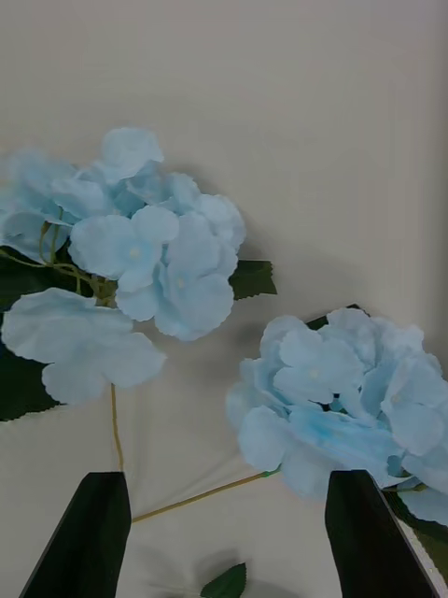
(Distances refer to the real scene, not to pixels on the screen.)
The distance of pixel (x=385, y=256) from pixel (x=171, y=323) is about 15 centimetres.
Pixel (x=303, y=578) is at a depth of 32 centimetres.
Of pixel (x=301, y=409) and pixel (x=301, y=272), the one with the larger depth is pixel (x=301, y=272).
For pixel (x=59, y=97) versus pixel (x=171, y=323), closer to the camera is pixel (x=171, y=323).
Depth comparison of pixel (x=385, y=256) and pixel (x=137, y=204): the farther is pixel (x=385, y=256).
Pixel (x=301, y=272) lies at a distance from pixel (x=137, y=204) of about 12 centimetres.
